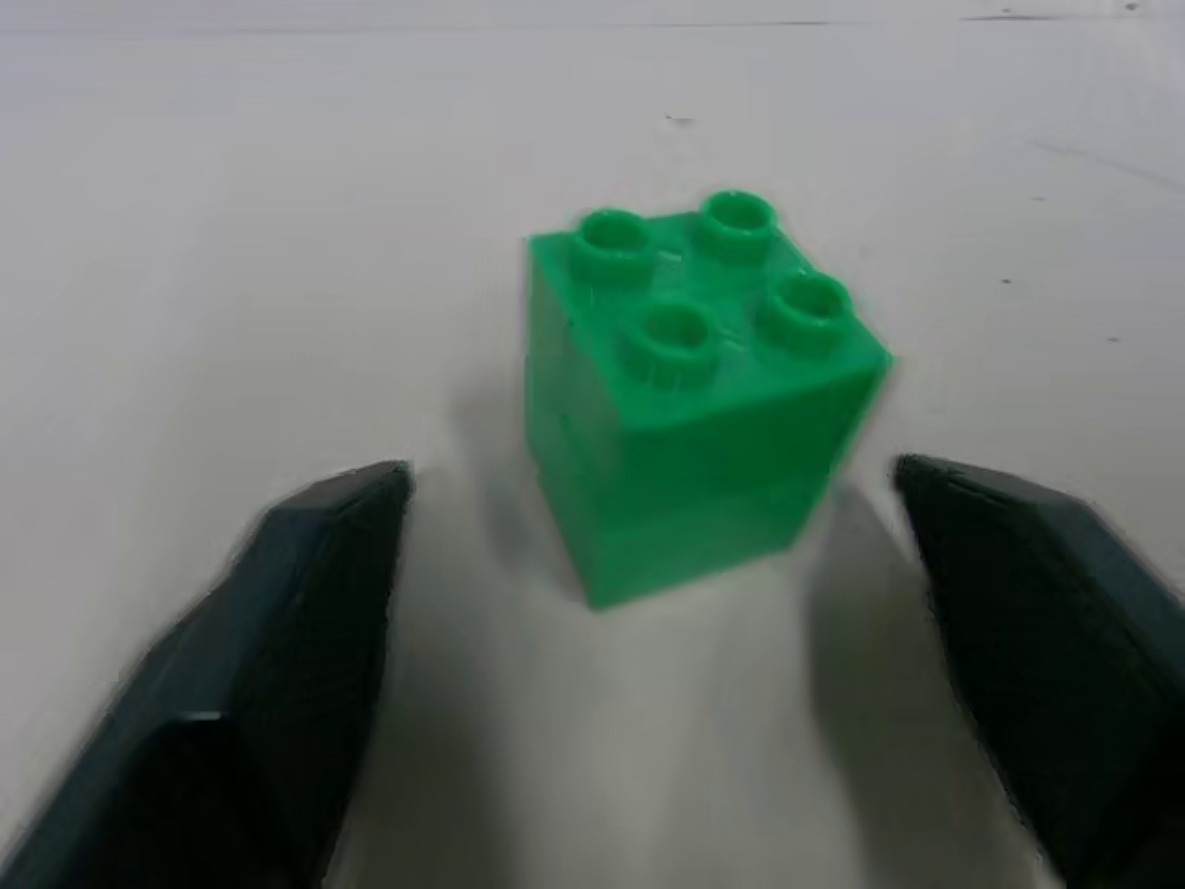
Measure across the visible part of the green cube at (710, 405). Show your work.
Actual span ≈ 4.5 cm
Edge pixels: (648, 219), (759, 553)
Apparent span = √((759 − 648)² + (553 − 219)²) = 352 px
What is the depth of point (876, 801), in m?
0.082
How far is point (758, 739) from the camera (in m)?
0.086
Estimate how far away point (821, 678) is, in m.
0.092
